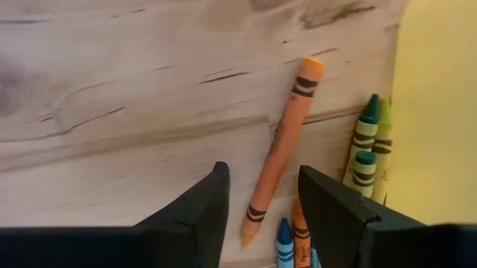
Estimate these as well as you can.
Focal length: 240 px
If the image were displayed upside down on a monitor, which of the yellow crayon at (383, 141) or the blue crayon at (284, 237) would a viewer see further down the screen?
The yellow crayon
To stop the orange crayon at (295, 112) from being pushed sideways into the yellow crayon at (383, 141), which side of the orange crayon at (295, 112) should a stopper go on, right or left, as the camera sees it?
Right
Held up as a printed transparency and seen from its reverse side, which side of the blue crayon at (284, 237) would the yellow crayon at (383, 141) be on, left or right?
Left
